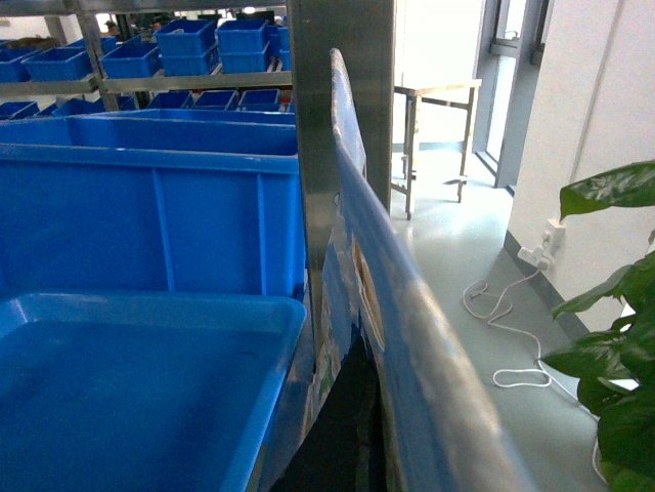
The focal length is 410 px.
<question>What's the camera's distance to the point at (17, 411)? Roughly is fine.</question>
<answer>32 centimeters.</answer>
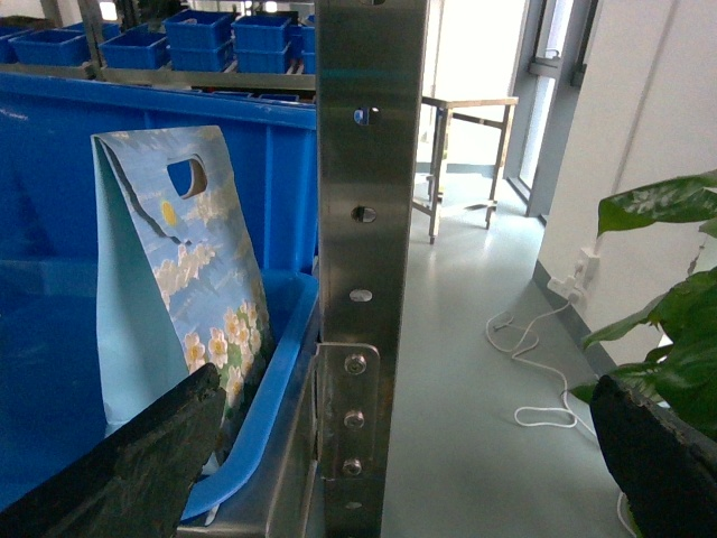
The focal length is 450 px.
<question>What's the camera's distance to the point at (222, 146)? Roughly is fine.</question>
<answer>26 centimeters.</answer>
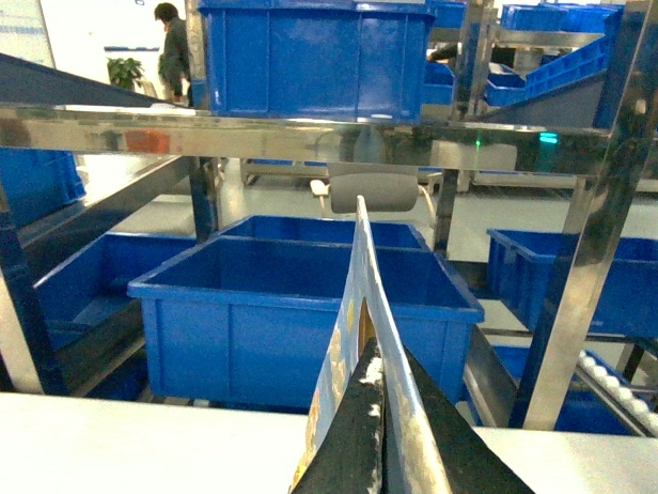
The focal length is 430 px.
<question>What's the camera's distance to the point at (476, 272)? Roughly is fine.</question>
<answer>121 centimeters.</answer>
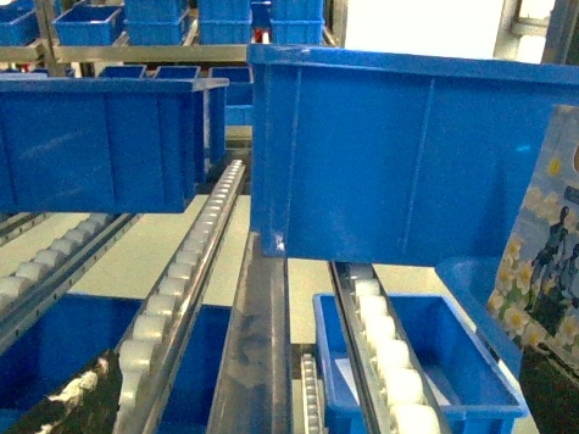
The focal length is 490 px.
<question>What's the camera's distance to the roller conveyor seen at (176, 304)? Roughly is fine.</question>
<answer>40 centimeters.</answer>
